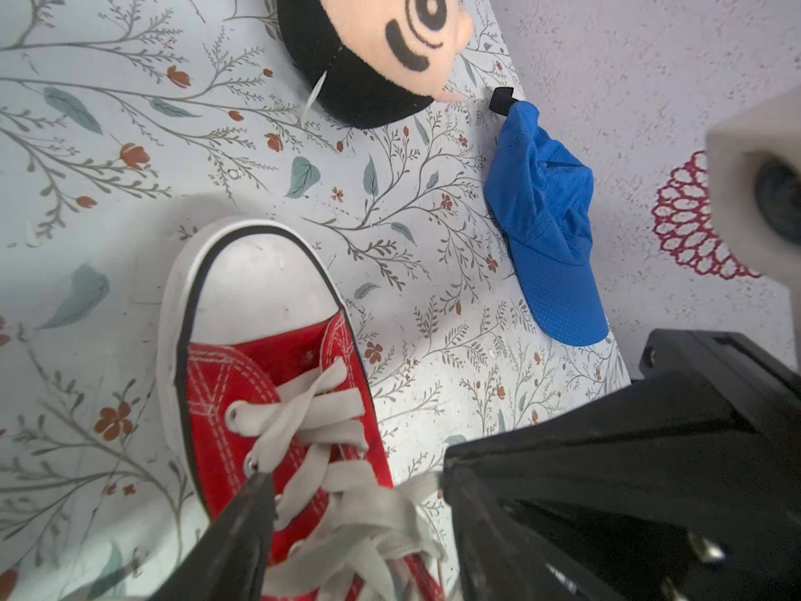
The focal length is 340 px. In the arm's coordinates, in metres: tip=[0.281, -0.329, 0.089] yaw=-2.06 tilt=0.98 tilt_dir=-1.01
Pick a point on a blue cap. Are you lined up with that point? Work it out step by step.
Blue cap: at (547, 223)
Where the gripper would land if lowered vertically: (320, 475)
Gap right in the image ~ 0.263 m
Gap up in the image ~ 0.198 m
Image right, in the arm's axes = (cos(yaw), sin(yaw)) = (cos(-2.06), sin(-2.06)) = (-0.470, -0.883)
Image up, in the arm's axes = (-sin(yaw), cos(yaw)) = (0.883, -0.470)
Move = gap right * image right + gap up * image up = 0.263 * (-0.470, -0.883) + 0.198 * (0.883, -0.470) = (0.051, -0.325) m
Goal = tip + move = (0.281, -0.329) + (0.051, -0.325) = (0.332, -0.654) m
Length of the move = sqrt(0.051**2 + (-0.325)**2) = 0.329 m
Lined up (within 0.02 m)? 0.329 >= 0.02, so no
